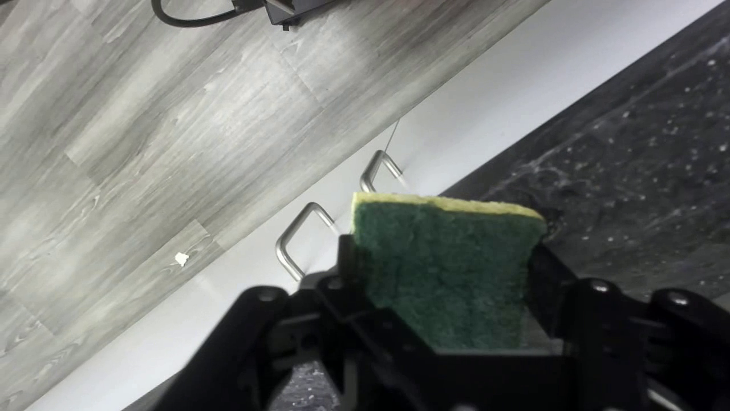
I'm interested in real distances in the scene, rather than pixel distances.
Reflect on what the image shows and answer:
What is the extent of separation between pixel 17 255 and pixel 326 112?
1193 mm

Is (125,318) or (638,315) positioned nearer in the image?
(638,315)

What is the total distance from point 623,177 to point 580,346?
8.9cm

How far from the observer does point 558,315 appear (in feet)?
0.432

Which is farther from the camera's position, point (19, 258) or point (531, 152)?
point (19, 258)

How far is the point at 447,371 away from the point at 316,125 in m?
1.059

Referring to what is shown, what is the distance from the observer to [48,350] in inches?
61.39

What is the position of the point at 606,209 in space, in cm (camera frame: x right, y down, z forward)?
(9.1, 0.1, 15.7)

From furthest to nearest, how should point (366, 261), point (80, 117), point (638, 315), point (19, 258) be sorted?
point (19, 258) → point (80, 117) → point (366, 261) → point (638, 315)

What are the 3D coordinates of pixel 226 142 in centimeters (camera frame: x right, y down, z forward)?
(-38.0, -18.0, 115.4)

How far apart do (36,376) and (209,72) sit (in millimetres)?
1422

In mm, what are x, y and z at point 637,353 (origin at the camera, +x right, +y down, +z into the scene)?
(57, 30, 87)

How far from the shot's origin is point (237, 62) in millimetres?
1071

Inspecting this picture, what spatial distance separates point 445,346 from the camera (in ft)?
0.533

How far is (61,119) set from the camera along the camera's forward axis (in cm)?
120.7

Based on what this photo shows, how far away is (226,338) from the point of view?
9.6cm

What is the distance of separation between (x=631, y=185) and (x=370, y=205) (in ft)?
0.314

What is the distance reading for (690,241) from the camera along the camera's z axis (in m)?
0.158

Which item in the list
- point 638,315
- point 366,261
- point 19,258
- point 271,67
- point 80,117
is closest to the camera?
point 638,315

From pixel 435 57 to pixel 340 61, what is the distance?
0.230 metres

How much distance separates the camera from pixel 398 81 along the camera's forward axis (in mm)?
1031

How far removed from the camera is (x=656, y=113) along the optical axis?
0.145 m

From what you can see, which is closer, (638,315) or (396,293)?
(638,315)
